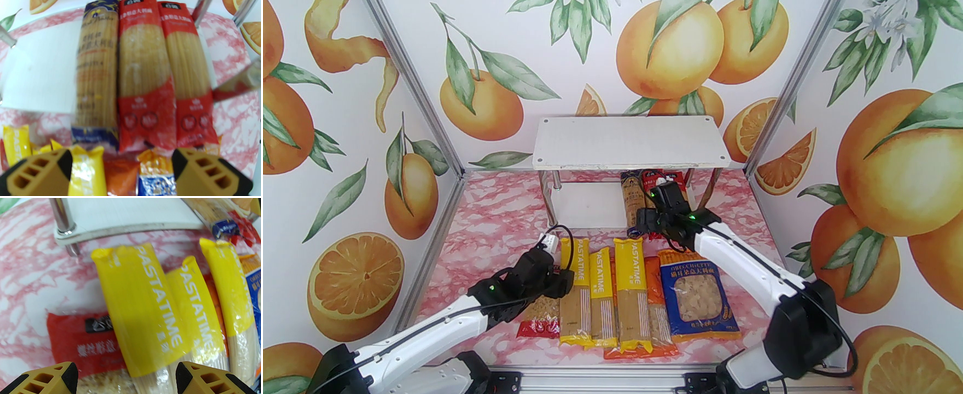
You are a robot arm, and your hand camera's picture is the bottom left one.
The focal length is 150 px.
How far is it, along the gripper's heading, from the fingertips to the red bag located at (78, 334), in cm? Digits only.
6.4
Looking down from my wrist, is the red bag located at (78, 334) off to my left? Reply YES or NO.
YES
